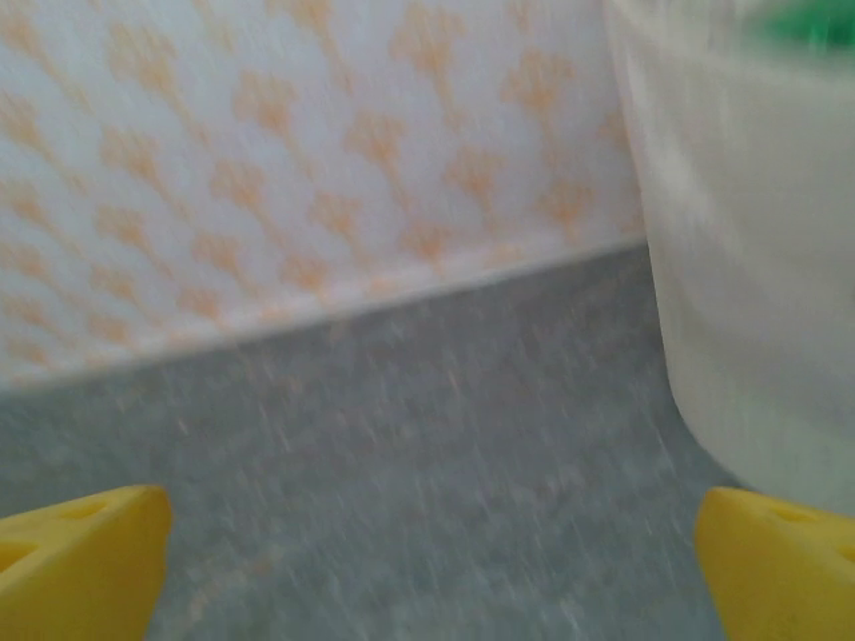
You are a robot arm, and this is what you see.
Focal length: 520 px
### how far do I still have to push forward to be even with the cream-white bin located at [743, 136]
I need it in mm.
54

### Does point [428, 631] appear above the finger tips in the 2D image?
no

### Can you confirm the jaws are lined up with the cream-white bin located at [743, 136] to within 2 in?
no

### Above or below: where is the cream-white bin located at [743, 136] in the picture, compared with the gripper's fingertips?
above

